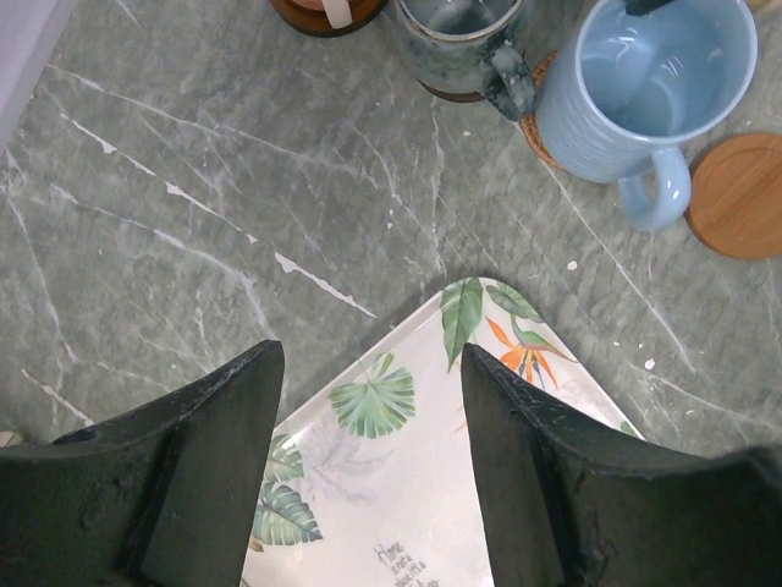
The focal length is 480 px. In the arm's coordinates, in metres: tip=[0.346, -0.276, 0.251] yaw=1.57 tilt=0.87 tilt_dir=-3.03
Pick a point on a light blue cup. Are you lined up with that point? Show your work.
Light blue cup: pixel (639, 84)
Going straight down, the gripper lands at: (433, 317)
Error right in the image ≈ 0.141 m
Error up in the image ≈ 0.161 m
Image right, in the arm's axes = (cos(yaw), sin(yaw)) = (cos(1.57), sin(1.57)) = (0.001, 1.000)
Image up, in the arm's axes = (-sin(yaw), cos(yaw)) = (-1.000, 0.001)
Move = error right × image right + error up × image up = 0.141 × (0.001, 1.000) + 0.161 × (-1.000, 0.001) = (-0.161, 0.141) m
New position = tip + move = (0.346, -0.276) + (-0.161, 0.141) = (0.185, -0.135) m
Distance to move = √((-0.161)² + 0.141²) = 0.214 m
Lined up (within 0.02 m)? 0.214 ≥ 0.02, so no
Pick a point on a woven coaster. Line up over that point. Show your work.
Woven coaster: pixel (530, 133)
Going straight down, the gripper lands at: (433, 317)
Error right in the image ≈ 0.074 m
Error up in the image ≈ 0.141 m
Image right, in the arm's axes = (cos(yaw), sin(yaw)) = (cos(1.57), sin(1.57)) = (0.001, 1.000)
Image up, in the arm's axes = (-sin(yaw), cos(yaw)) = (-1.000, 0.001)
Move = error right × image right + error up × image up = 0.074 × (0.001, 1.000) + 0.141 × (-1.000, 0.001) = (-0.141, 0.074) m
New position = tip + move = (0.346, -0.276) + (-0.141, 0.074) = (0.205, -0.202) m
Distance to move = √((-0.141)² + 0.074²) = 0.159 m
Lined up to begin with (within 0.02 m)? 0.159 ≥ 0.02, so no
